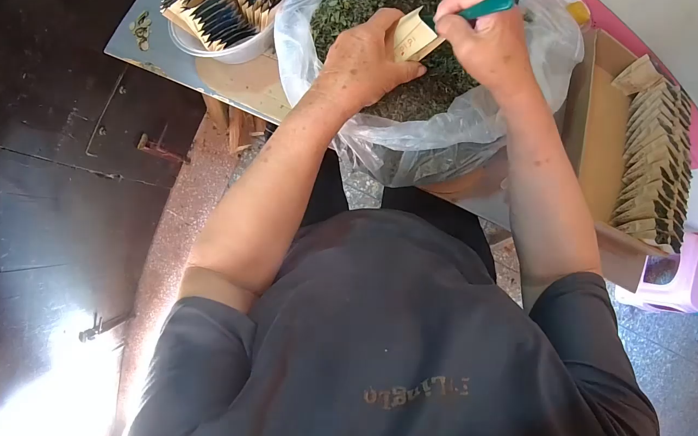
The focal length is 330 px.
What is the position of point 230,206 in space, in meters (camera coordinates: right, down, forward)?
(-0.098, -0.009, 0.263)

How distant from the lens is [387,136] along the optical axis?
318 millimetres

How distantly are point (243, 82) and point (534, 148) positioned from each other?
0.375 meters

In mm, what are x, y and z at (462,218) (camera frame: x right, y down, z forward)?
(183, 2, 516)

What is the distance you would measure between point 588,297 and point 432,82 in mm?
302

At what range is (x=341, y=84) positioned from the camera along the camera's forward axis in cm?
27.1

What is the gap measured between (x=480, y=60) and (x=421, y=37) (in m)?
0.082

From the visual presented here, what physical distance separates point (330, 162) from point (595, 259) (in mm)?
417

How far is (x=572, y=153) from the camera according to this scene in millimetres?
391

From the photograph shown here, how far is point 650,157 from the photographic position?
0.386m

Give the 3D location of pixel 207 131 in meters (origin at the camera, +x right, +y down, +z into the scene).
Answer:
(-0.442, -0.259, 0.943)

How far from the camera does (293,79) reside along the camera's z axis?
1.099 feet

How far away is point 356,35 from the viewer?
276 millimetres

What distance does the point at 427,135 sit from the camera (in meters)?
0.310

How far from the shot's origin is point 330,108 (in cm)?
27.2

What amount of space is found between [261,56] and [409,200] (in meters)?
0.327

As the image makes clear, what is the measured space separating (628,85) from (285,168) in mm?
622

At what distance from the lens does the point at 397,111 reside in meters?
0.343
